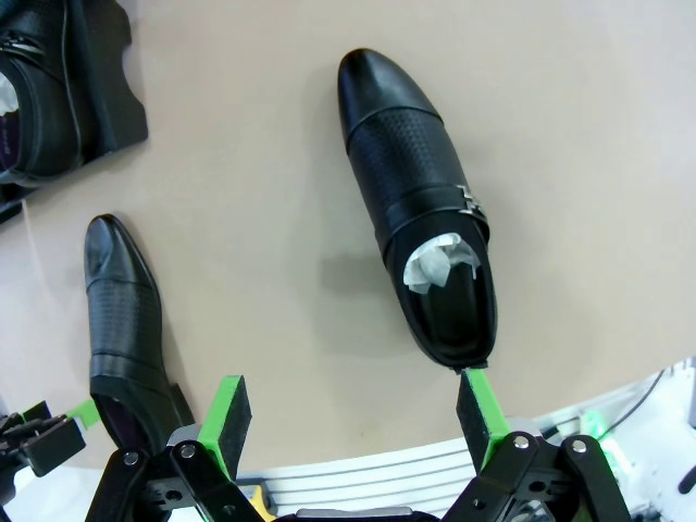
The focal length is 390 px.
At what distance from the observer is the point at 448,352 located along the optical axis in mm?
292

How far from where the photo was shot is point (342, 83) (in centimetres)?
31.0

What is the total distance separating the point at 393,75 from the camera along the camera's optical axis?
0.299 m

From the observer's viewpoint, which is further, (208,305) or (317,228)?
(208,305)

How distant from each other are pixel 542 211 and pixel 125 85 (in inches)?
16.64

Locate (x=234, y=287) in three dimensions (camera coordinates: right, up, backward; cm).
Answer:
(-11.1, -2.0, -37.6)

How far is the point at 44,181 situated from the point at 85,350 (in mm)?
251

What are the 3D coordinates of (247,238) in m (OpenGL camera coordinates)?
(-0.095, 0.027, -0.366)

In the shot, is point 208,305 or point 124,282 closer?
point 124,282

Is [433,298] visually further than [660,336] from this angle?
No

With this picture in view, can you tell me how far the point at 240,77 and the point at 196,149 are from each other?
0.082 meters

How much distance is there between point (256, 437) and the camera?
0.408 meters

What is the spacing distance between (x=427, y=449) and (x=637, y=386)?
354 mm

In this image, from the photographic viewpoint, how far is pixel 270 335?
382 millimetres

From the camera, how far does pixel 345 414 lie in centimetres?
39.2

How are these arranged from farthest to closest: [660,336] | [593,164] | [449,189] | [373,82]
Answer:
[660,336] > [593,164] > [373,82] > [449,189]

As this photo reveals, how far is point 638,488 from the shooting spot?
0.389 m

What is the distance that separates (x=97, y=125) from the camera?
0.291m

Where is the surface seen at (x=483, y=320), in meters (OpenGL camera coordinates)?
(0.104, -0.041, -0.289)

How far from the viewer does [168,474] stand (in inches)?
3.19

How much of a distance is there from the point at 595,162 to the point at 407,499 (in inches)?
21.82

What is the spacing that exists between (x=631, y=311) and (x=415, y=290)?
0.256 m

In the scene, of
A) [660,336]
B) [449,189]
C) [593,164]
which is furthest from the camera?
[660,336]
